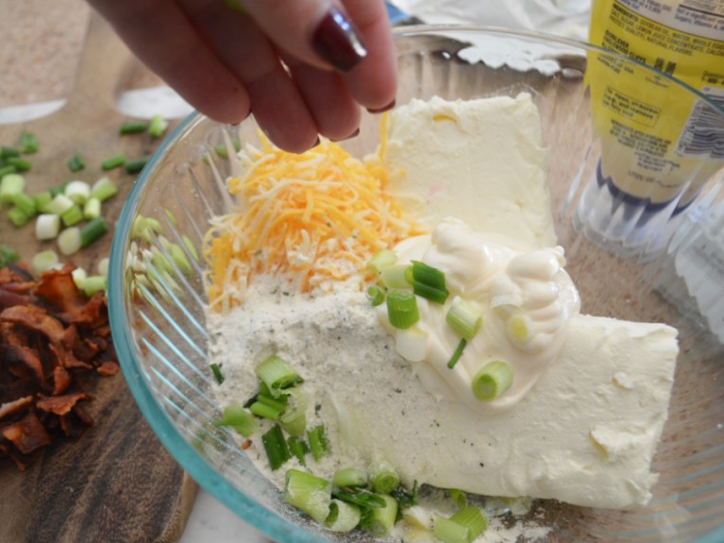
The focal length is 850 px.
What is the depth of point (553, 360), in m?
0.243
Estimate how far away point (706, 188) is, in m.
0.298
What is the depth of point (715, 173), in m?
0.291
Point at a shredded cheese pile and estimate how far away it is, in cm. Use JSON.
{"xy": [302, 221], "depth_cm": 27.8}
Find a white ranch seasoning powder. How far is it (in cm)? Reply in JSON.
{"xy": [332, 381], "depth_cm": 26.2}
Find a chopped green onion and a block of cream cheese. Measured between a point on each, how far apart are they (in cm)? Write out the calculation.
Chopped green onion: pixel (308, 493), depth: about 24.6 cm
Block of cream cheese: pixel (553, 426), depth: about 24.2 cm
Difference across the image: about 7.3 cm
Depth difference = 24.6 - 24.2 = 0.4 cm
Distance = sqrt(difference across the image^2 + depth difference^2) = sqrt(7.3^2 + 0.4^2) = 7.3 cm
